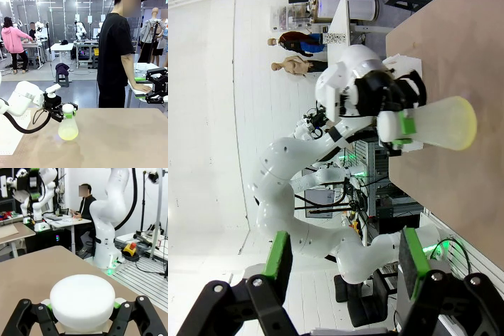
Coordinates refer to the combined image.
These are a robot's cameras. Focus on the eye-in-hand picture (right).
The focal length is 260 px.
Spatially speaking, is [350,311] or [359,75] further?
[350,311]

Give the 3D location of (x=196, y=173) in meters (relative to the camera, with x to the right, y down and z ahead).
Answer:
(-2.585, 0.092, 4.326)

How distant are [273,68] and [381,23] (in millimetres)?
1935

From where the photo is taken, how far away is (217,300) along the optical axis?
0.09 m

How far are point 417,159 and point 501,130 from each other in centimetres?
37.4

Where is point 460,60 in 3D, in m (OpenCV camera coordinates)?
(0.281, -0.244, 0.500)

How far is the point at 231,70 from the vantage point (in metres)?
4.07

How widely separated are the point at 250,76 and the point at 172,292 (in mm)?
3730

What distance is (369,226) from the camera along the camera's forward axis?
7.584 ft

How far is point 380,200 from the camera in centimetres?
223.8

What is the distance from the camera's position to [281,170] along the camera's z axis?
63.4 cm

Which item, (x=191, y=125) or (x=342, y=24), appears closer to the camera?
(x=342, y=24)

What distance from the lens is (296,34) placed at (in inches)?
148.34

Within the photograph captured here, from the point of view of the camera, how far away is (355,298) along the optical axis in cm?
253.8

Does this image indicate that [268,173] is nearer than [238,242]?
Yes

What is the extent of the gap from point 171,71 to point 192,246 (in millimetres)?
3228

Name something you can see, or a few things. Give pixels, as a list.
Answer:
- flask (442, 123)

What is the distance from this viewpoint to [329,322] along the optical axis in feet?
8.97
